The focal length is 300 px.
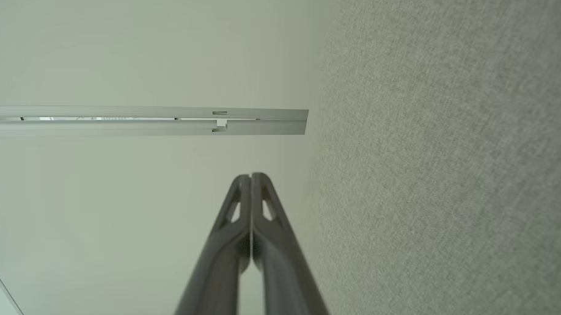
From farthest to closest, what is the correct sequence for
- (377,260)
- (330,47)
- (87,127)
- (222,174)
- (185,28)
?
1. (222,174)
2. (87,127)
3. (185,28)
4. (330,47)
5. (377,260)

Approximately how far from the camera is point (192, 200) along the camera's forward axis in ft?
2.946

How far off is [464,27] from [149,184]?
0.840m

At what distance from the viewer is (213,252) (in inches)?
2.81

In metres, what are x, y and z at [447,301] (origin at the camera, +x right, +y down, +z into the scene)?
(0.093, 0.081, 0.179)

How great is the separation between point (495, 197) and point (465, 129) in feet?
0.120

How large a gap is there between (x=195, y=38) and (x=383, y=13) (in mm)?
512

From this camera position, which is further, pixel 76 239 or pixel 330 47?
pixel 76 239

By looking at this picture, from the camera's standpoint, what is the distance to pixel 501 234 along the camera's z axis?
0.486ft

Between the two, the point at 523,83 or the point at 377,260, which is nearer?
the point at 523,83

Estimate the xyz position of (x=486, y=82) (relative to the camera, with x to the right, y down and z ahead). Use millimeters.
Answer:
(97, -35, 153)

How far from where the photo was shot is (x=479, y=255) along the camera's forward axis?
0.159 meters

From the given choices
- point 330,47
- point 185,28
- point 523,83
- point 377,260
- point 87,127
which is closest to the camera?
point 523,83

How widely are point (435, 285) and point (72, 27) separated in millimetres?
761

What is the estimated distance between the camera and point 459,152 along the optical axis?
169mm

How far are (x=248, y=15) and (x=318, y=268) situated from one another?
0.527 meters

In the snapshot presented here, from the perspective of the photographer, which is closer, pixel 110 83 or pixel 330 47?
pixel 330 47

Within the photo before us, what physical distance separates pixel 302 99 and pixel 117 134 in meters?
0.489

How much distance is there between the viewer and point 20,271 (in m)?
0.958

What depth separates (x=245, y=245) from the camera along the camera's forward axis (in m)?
0.078

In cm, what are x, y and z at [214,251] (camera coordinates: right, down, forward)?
(-1.6, 2.3, 7.1)

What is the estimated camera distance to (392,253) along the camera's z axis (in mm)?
225

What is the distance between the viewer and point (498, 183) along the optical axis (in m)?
0.148
